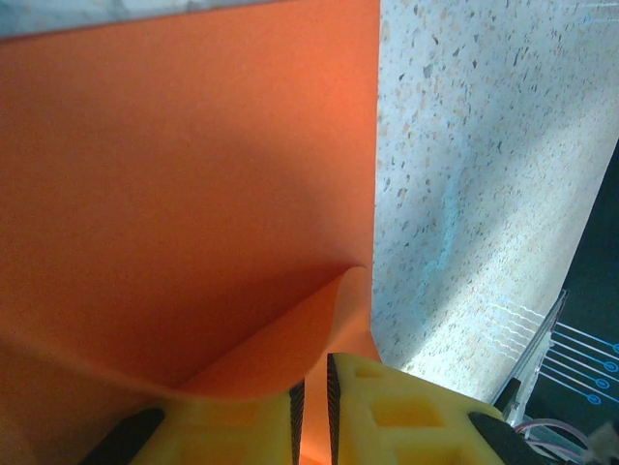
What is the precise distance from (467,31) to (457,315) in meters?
0.133

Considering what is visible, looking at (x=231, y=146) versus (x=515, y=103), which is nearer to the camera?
(x=231, y=146)

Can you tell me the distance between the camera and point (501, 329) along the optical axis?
0.958ft

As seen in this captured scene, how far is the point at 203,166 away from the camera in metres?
0.061

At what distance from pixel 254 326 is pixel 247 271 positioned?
0.016m

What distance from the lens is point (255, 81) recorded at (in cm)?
6.2

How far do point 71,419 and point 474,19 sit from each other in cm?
13.0

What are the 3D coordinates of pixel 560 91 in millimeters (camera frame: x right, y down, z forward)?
(127, -71, 189)

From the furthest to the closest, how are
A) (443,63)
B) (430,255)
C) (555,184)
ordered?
(555,184), (430,255), (443,63)

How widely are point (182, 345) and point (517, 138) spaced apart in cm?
16.2

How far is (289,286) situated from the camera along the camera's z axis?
0.286 ft

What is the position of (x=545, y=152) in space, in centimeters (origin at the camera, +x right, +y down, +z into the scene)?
(13.2, -4.4, 20.8)

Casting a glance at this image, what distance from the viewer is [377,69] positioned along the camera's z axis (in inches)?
3.16

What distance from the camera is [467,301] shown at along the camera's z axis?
0.194 metres

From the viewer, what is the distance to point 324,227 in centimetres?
8.6

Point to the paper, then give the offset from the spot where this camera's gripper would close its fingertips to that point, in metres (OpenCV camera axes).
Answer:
(194, 174), offset (-0.020, -0.043, -0.032)

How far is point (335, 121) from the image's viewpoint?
0.078 meters

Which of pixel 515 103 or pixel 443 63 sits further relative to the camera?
pixel 515 103
